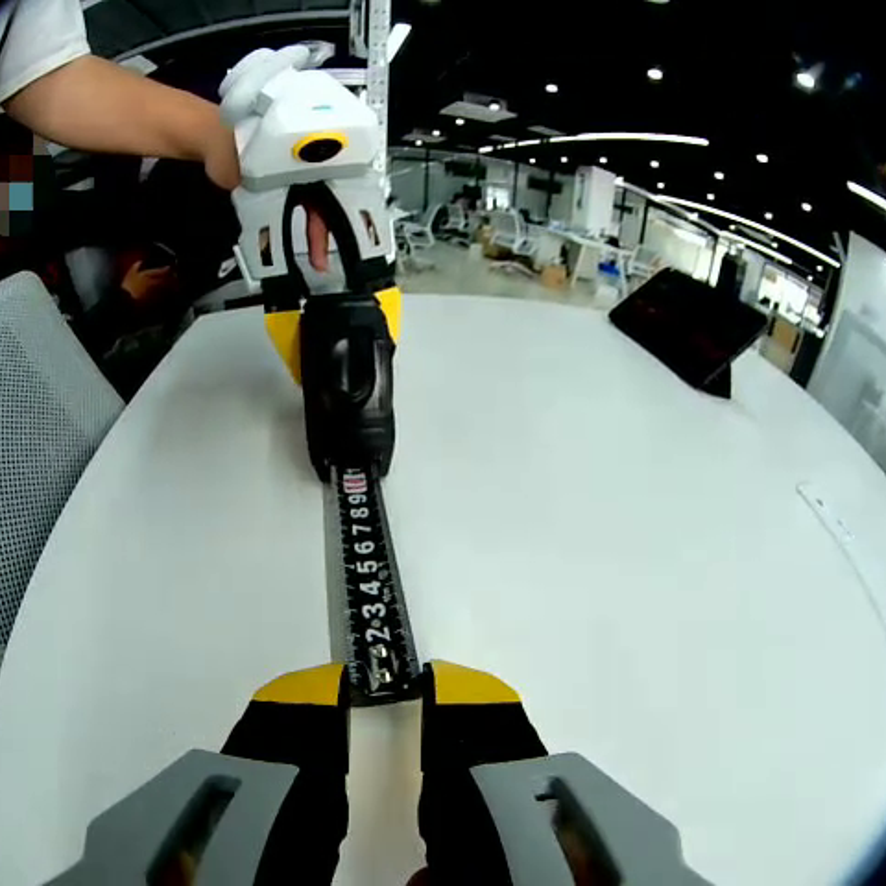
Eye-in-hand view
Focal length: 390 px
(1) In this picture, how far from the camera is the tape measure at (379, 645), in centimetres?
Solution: 11.6
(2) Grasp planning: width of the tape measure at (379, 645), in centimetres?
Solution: 2.1
